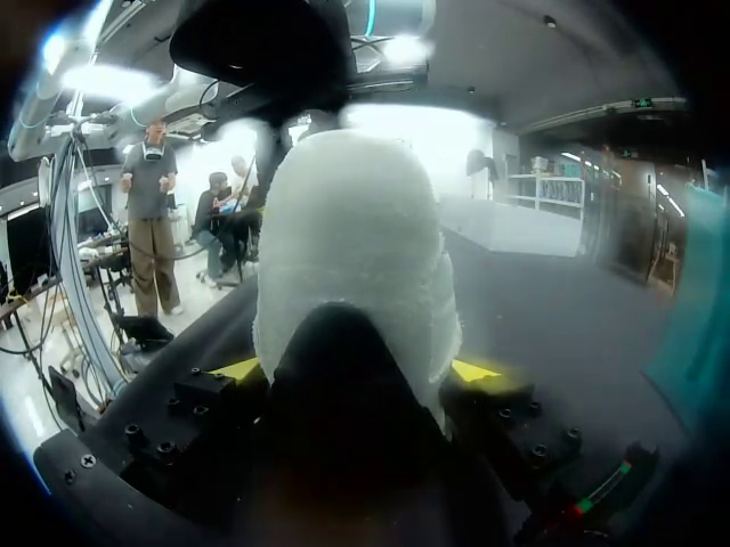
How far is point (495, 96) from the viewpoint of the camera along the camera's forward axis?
314.8cm

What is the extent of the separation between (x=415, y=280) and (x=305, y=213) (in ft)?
0.13

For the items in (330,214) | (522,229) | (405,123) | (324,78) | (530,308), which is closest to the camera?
(330,214)

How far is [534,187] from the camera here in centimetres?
330.3

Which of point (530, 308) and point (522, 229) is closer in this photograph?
point (530, 308)

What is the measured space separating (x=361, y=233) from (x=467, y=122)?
5.28 metres

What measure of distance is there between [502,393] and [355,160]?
3.61 inches

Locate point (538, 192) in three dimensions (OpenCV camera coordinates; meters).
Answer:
(3.120, -1.460, 3.103)

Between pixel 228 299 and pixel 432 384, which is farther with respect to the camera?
pixel 228 299

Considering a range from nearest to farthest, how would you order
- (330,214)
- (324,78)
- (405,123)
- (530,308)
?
1. (330,214)
2. (324,78)
3. (530,308)
4. (405,123)

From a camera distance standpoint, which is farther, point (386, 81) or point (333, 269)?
point (386, 81)

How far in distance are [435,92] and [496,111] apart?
141.5 centimetres

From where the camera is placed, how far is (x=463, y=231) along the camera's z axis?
57.5cm

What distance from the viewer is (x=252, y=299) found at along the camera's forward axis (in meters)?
0.23

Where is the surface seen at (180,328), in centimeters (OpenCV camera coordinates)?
(-134.4, 39.6, 143.9)

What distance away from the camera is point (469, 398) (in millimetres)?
69

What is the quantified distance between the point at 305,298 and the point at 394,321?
2.9 centimetres

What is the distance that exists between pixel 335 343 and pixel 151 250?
1.98m

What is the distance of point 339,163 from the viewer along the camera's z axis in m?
0.07

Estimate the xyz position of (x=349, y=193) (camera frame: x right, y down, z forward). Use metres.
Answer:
(-0.003, -0.025, 0.070)

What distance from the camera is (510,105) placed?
3.09m

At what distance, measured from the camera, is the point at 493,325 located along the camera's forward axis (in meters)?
0.18

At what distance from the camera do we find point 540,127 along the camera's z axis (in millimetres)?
2961
